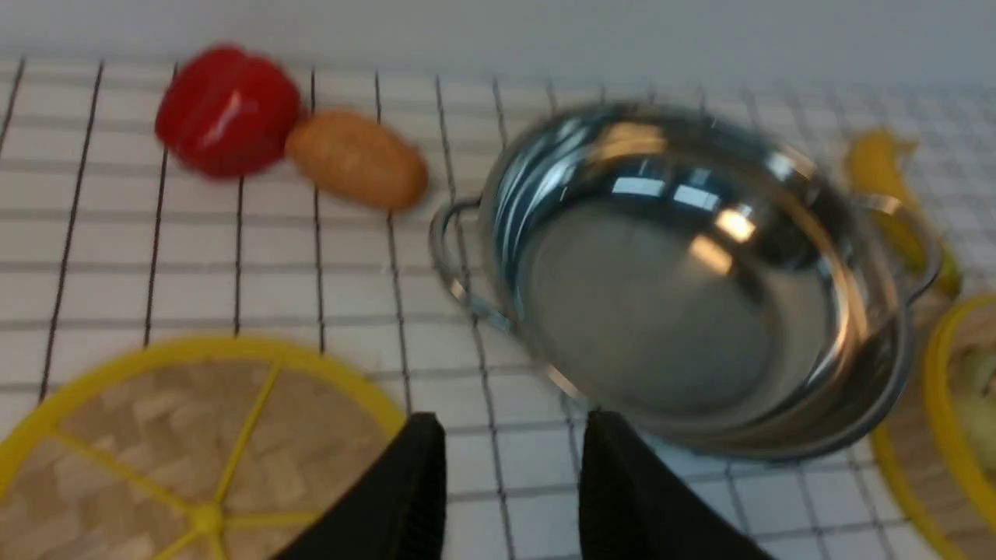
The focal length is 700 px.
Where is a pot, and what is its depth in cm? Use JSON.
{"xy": [703, 298], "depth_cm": 48.6}
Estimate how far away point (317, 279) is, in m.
0.439
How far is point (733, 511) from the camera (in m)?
0.396
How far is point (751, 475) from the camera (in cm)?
41.1
